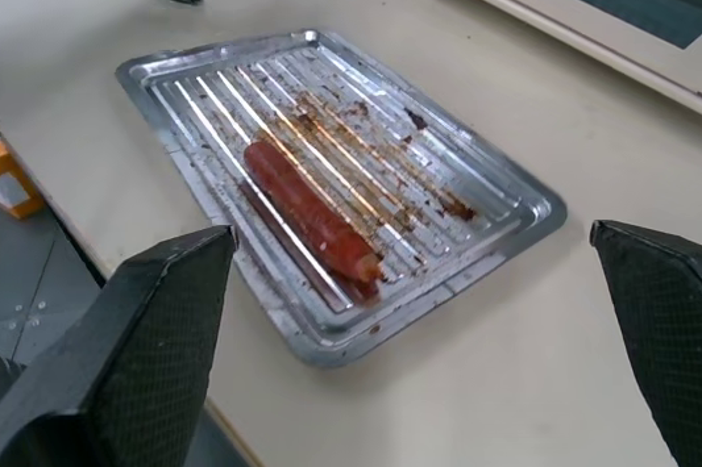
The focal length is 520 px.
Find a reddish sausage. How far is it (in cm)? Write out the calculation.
Location: (310, 212)
Opposite edges: (298, 234), (329, 206)
Size in pixels = sqrt((329 - 298)^2 + (234 - 206)^2) = 42 px
True size: about 1.9 cm
Depth = focal length * true size / size in pixels = 520 * 1.9 / 42 = 23.5 cm
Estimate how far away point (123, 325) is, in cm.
6.3
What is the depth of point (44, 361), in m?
0.062
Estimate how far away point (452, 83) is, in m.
0.361
